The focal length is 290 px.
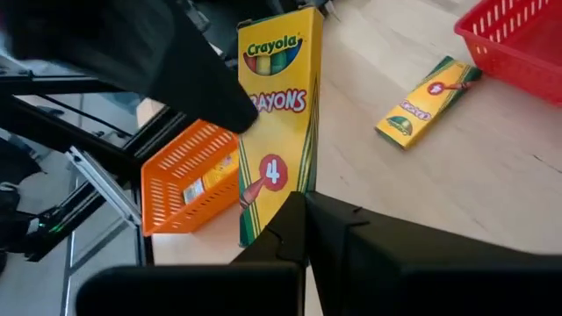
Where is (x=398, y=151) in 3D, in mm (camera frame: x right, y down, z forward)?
(113, -6, 273)

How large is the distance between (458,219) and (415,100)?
0.380 ft

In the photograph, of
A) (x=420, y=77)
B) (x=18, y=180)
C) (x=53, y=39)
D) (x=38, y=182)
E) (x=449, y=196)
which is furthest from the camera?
(x=38, y=182)

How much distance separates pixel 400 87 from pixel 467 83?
6.2 cm

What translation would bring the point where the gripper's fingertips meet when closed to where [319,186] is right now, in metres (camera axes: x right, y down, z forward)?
(0.031, 0.012, 0.192)

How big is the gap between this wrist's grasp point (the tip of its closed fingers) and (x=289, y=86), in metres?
0.047

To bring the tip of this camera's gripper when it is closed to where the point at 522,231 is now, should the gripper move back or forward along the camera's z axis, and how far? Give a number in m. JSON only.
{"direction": "forward", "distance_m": 0.090}

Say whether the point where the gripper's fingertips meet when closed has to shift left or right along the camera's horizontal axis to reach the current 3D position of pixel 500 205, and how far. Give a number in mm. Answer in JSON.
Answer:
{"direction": "right", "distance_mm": 155}

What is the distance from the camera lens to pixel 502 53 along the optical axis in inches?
8.45

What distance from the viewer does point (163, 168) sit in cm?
40.0

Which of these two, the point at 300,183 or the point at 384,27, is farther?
the point at 384,27

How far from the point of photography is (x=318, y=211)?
84mm

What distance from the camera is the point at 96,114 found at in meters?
2.894

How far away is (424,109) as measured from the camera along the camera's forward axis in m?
0.266

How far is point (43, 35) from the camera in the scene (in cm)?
9.1

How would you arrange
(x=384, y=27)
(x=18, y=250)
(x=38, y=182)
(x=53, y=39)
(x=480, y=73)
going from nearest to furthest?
(x=53, y=39) → (x=480, y=73) → (x=384, y=27) → (x=18, y=250) → (x=38, y=182)

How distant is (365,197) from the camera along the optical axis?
270 millimetres

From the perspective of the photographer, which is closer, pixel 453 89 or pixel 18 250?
pixel 453 89

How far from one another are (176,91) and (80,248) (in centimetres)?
253.9

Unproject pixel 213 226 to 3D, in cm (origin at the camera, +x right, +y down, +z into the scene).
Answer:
(-8.2, 8.5, 35.4)

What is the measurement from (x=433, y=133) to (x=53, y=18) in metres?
0.275

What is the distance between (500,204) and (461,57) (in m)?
0.151

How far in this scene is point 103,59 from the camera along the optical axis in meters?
0.099

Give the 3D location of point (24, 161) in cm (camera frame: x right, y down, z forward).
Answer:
(-172.1, 2.9, 190.5)

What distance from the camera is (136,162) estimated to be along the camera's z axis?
49.4 centimetres

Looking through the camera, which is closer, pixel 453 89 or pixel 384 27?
pixel 453 89

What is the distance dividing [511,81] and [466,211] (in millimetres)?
119
